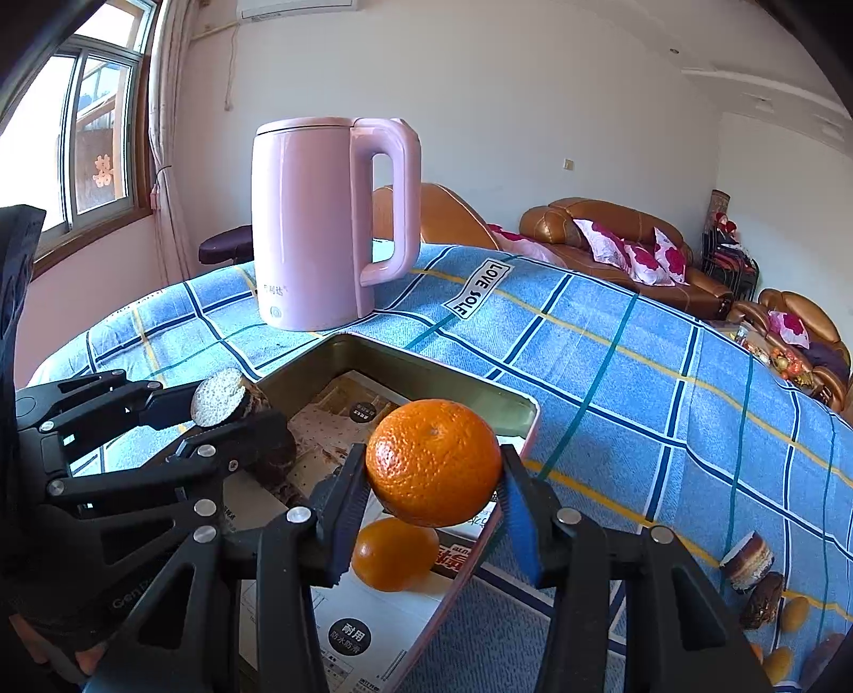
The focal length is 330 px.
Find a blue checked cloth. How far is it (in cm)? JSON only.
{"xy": [646, 436], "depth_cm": 20.5}
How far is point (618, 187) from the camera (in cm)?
224.5
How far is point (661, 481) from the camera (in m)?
0.17
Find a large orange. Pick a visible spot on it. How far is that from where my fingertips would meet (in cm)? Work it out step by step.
Where the fingertips would meet: pixel (432, 457), depth ≈ 12.9 cm
Large orange: pixel (433, 458), depth ≈ 9.7 cm
Ahead = object depth − fingertip depth = 9.7 − 12.9 = -3.2 cm
Right of the fingertips ≈ 0.0 cm
Down from the fingertips ≈ -0.9 cm
Total distance = √(ahead² + right² + down²) = √((-3.2)² + 0.0² + (-0.9)²) = 3.3 cm
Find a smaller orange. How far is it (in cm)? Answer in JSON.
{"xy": [392, 554], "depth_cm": 11.7}
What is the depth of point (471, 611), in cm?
11.9
